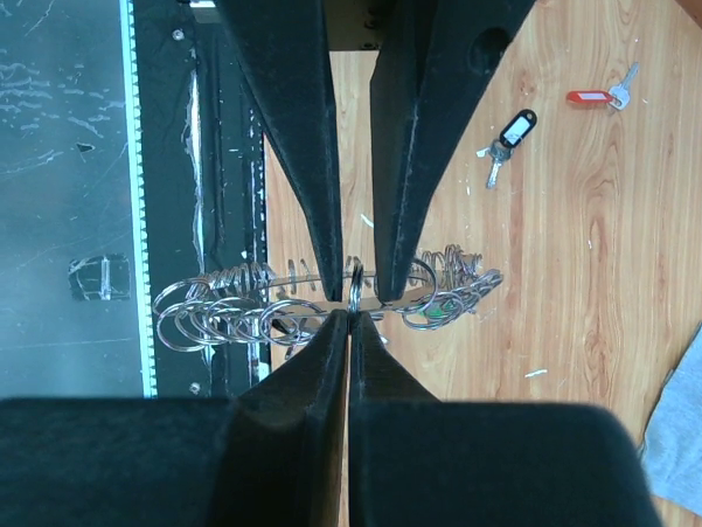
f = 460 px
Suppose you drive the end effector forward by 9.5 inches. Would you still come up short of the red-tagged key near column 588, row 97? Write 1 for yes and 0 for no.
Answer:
1
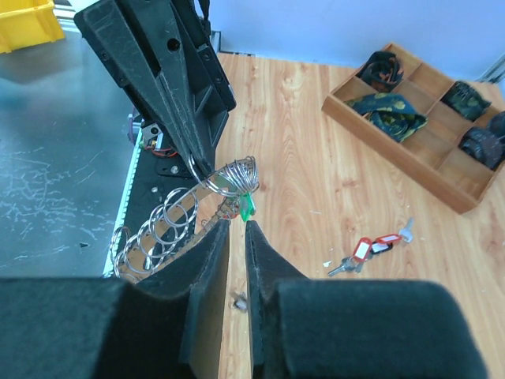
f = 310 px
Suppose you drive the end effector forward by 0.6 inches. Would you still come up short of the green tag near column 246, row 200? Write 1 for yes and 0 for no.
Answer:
1
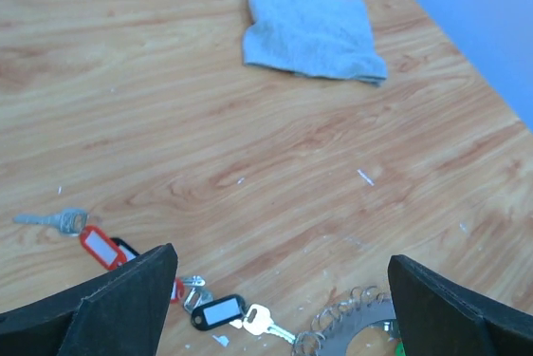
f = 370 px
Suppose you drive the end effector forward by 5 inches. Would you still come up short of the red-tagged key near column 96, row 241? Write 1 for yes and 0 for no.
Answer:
0
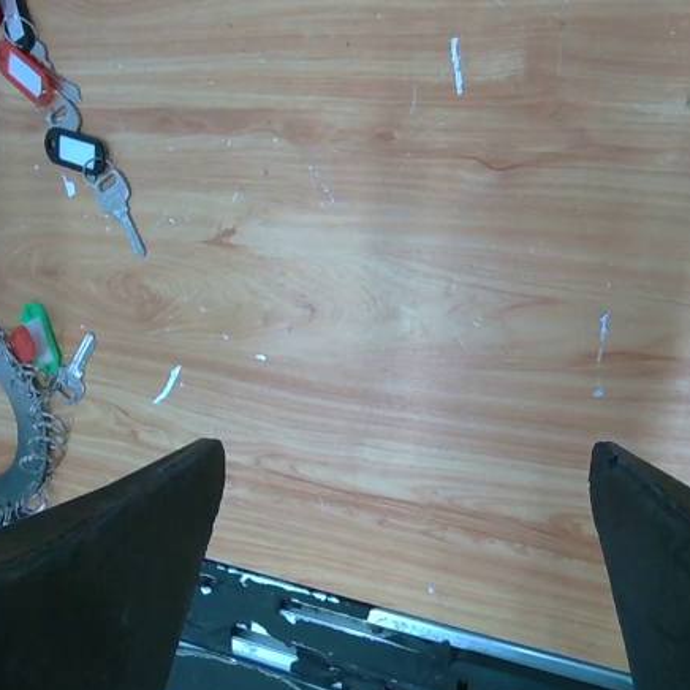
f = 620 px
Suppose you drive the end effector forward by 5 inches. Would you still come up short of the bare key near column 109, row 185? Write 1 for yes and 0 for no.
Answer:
1
